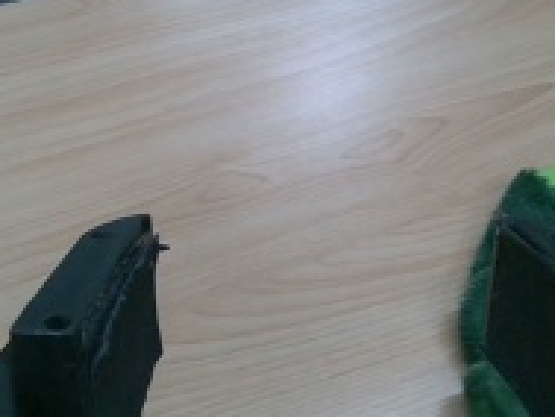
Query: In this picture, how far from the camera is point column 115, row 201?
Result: It's 27.0cm away.
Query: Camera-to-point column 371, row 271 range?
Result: 25.3cm.
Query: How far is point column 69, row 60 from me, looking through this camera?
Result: About 33.3cm.
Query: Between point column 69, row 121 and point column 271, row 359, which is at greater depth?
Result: I think point column 69, row 121.
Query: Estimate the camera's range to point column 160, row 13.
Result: 36.7cm.
